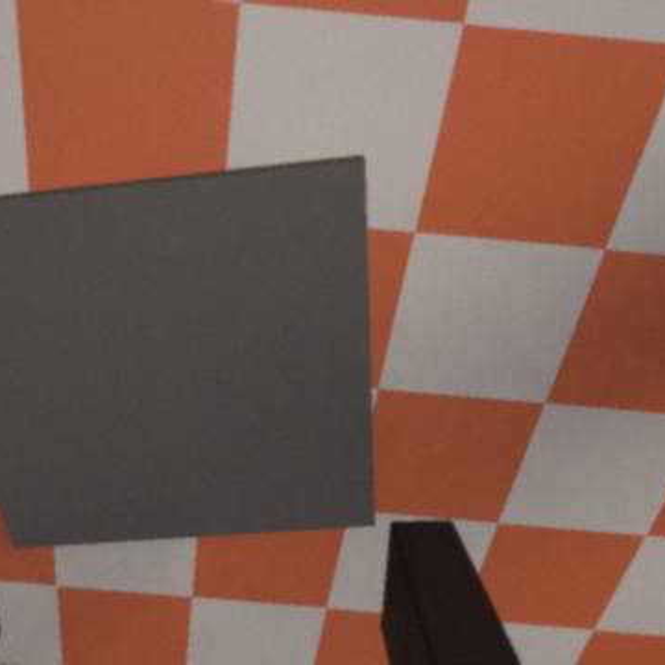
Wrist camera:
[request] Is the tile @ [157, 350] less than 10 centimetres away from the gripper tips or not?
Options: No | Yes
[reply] Yes
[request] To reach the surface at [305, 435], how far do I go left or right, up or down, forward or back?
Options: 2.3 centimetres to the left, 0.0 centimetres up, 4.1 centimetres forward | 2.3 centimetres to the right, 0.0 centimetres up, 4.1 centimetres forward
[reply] 2.3 centimetres to the right, 0.0 centimetres up, 4.1 centimetres forward
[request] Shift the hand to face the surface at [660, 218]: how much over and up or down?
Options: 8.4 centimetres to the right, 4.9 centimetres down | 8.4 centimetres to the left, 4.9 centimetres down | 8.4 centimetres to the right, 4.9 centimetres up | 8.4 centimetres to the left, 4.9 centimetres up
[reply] 8.4 centimetres to the right, 4.9 centimetres up
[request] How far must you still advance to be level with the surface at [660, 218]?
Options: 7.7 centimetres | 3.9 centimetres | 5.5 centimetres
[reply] 3.9 centimetres
